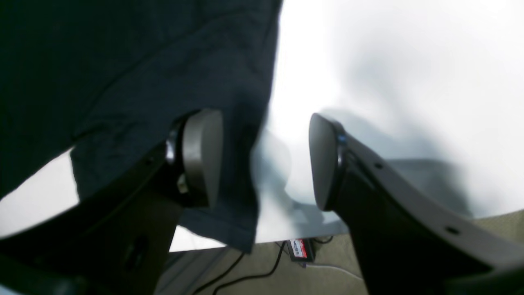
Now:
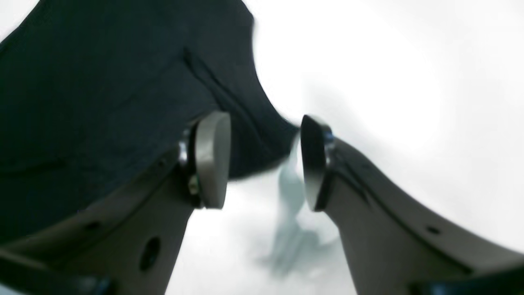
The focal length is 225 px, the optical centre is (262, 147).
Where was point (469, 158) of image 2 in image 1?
out of view
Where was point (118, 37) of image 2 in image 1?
out of view
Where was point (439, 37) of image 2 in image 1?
out of view
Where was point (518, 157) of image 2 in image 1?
out of view
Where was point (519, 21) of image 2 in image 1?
out of view
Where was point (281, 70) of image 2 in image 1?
out of view
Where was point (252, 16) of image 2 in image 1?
out of view
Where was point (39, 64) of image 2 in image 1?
out of view
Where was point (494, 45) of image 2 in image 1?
out of view
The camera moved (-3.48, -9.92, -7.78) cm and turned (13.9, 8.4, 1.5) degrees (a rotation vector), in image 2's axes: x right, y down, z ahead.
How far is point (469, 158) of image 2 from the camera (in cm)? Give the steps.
Match in image 1: out of view, so can't triangulate
Depth by eye ≈ 19.9 cm
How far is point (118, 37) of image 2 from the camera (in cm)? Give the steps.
Match in image 1: out of view, so can't triangulate
Depth by eye ≈ 28.3 cm
